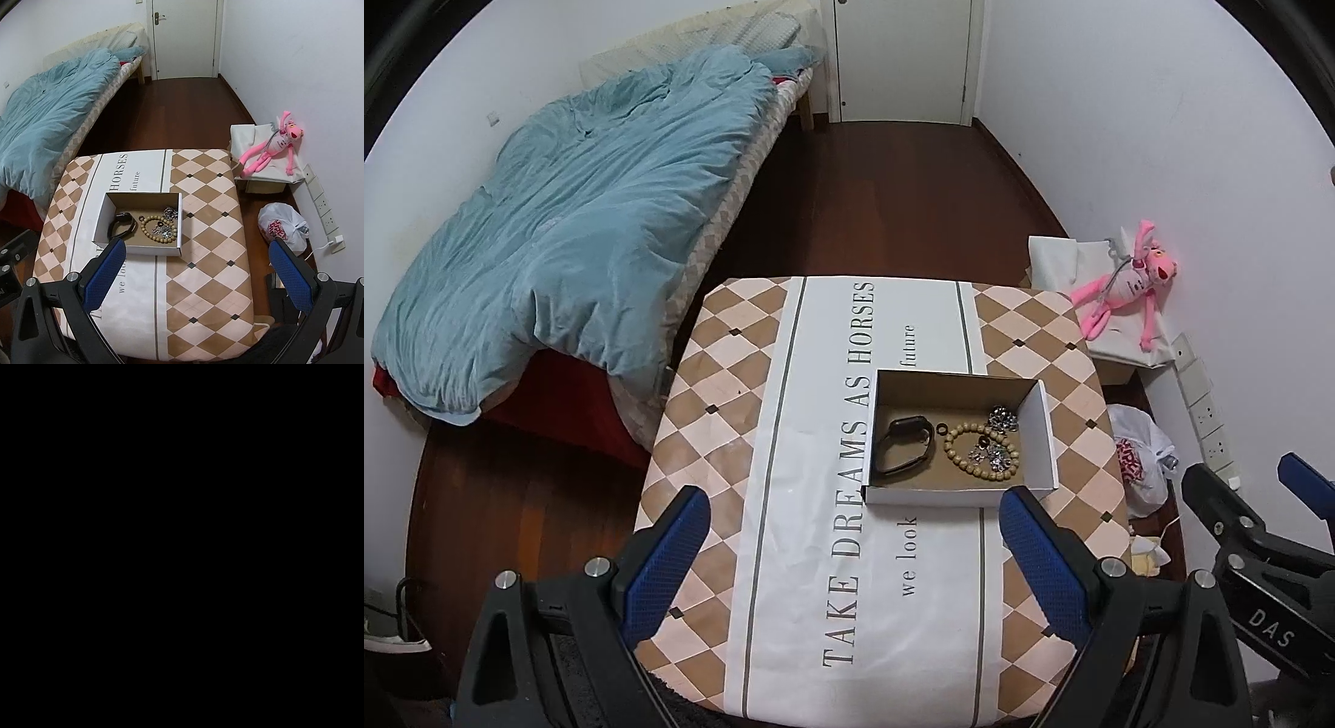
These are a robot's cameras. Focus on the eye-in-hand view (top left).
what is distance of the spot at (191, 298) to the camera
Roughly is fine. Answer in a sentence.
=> The camera depth at the spot at (191, 298) is 0.29 m.
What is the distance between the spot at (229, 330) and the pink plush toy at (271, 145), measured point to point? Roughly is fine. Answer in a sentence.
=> The actual distance between the spot at (229, 330) and the pink plush toy at (271, 145) is close to 0.84 m.
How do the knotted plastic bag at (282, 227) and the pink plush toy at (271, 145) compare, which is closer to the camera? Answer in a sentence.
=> Checking the knotted plastic bag at (282, 227) against the pink plush toy at (271, 145), the one with less depth is the knotted plastic bag.
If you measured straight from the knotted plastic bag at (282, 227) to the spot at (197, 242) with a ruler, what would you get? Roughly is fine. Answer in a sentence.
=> The estimated distance from the spot at (197, 242) to the knotted plastic bag at (282, 227) is 0.46 m.
